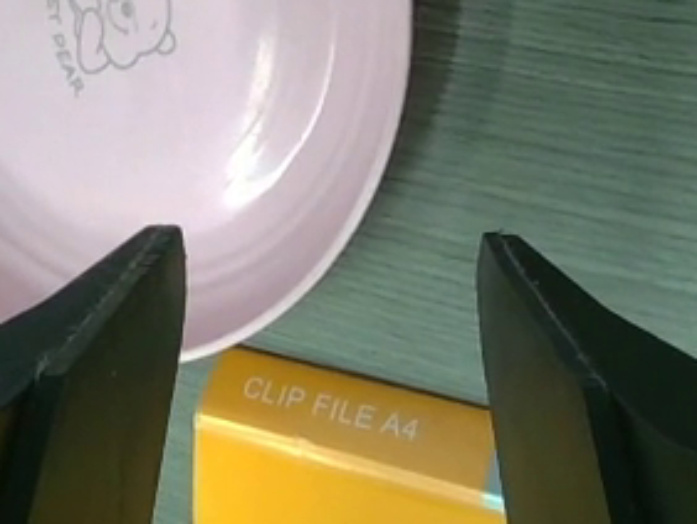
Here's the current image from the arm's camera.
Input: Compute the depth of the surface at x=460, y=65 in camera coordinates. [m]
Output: 0.24 m.
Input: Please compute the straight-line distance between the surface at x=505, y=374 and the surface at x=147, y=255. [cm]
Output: 5 cm.
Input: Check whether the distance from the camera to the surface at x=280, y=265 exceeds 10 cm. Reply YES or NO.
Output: YES.
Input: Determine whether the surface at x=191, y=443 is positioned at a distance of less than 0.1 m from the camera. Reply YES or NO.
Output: NO.
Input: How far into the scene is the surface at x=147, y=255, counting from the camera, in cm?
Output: 13 cm.
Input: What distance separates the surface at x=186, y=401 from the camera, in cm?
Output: 30 cm.
